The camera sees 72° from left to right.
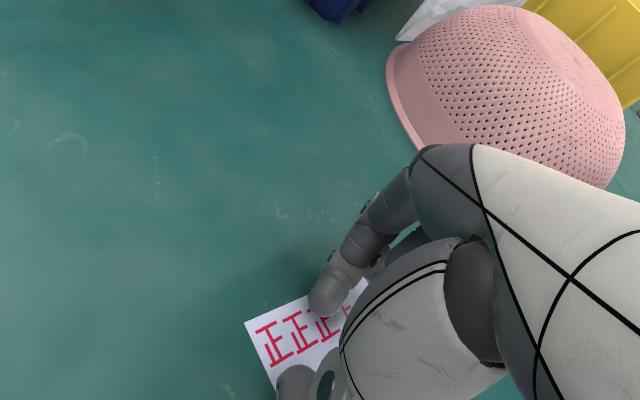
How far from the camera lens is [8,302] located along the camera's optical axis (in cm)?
13.7

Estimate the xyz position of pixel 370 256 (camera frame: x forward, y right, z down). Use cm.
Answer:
(18.6, 2.2, 2.4)

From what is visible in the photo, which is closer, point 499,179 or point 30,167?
point 499,179

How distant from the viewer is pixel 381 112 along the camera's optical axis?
0.319 metres

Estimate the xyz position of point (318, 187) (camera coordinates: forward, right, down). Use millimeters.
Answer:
(240, -1, -7)

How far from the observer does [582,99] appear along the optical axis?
292mm

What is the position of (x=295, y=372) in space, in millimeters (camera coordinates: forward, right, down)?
(155, -9, 61)

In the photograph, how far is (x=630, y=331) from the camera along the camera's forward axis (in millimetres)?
54

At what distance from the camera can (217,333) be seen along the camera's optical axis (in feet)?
0.547

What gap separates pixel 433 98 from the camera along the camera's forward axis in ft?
1.018

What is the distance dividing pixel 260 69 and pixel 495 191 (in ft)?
0.685

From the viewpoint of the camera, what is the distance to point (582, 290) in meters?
0.061

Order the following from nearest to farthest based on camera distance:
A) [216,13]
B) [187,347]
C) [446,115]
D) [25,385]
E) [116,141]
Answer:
[25,385] < [187,347] < [116,141] < [216,13] < [446,115]

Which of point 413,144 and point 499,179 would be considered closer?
point 499,179

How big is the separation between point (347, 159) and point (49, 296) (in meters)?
0.172

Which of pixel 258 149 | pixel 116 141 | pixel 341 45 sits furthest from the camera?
pixel 341 45

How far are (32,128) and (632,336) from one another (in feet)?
0.646

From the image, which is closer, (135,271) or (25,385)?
(25,385)

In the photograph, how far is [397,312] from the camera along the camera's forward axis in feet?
0.289

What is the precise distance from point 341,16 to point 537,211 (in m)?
0.307

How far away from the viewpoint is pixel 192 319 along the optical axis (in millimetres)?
164

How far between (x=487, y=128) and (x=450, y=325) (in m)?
0.239
